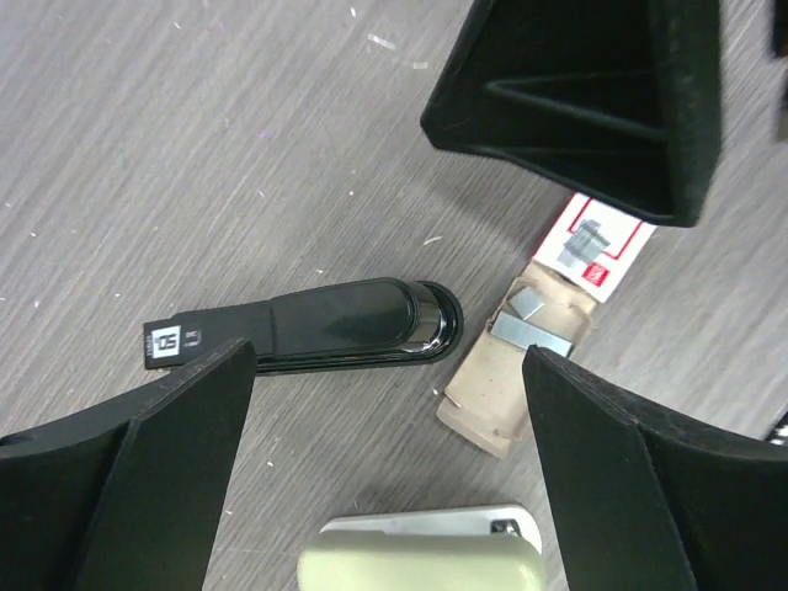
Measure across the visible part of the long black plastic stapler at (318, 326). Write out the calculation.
Actual size ≈ 15.4 cm
Opposite edges: (144, 339), (461, 316)
Apparent size = √((461 - 144)² + (339 - 316)²) = 318 px
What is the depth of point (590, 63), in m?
0.097
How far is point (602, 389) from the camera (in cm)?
10.4
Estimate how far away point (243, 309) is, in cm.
20.7
